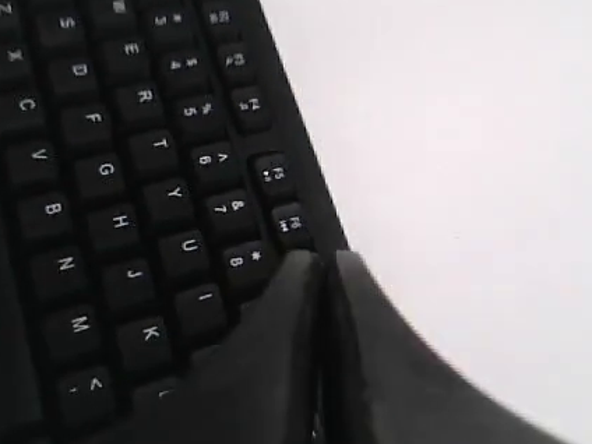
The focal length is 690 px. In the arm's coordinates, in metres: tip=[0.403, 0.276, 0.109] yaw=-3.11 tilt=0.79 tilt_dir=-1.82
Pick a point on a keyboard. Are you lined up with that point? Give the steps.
Keyboard: at (95, 179)
Where the gripper would land if lowered vertically: (207, 384)
Offset right in the image ≈ -0.044 m
Offset up in the image ≈ 0.062 m
Image right, in the arm's axes = (cos(yaw), sin(yaw)) = (cos(-3.11), sin(-3.11)) = (-1.000, -0.032)
Image up, in the arm's axes = (-sin(yaw), cos(yaw)) = (0.032, -1.000)
Move = offset right · image right + offset up · image up = -0.044 · (-1.000, -0.032) + 0.062 · (0.032, -1.000) = (0.046, -0.061) m
Target = tip + move = (0.403, 0.276) + (0.046, -0.061) = (0.449, 0.215) m
Length of the move = √(0.046² + (-0.061)²) = 0.076 m
Lined up (within 0.02 m)? 0.076 ≥ 0.02, so no
